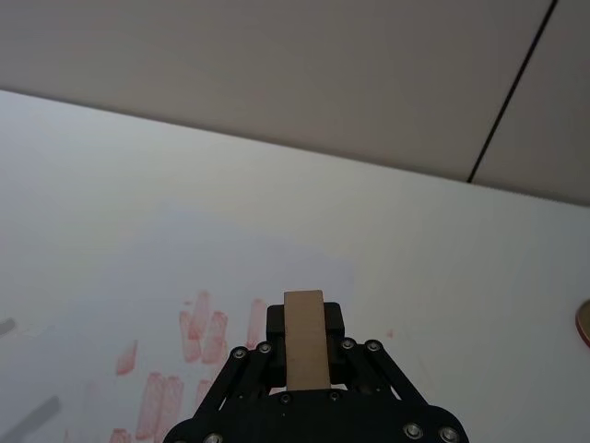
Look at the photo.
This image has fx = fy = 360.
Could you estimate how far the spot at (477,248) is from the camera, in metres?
Relative to the camera, the spot at (477,248) sits at a depth of 0.352 metres.
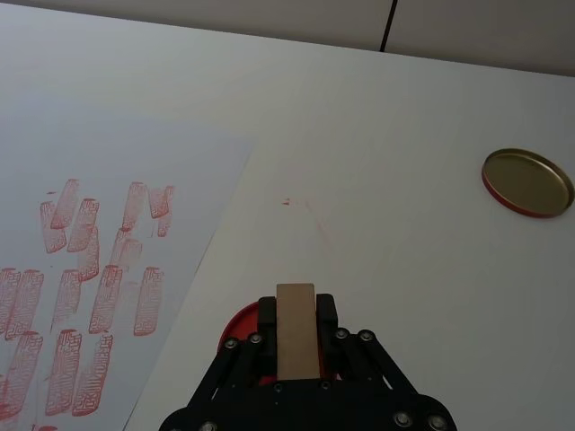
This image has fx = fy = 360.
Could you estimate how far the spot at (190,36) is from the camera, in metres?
Relative to the camera, the spot at (190,36) sits at a depth of 0.375 metres.
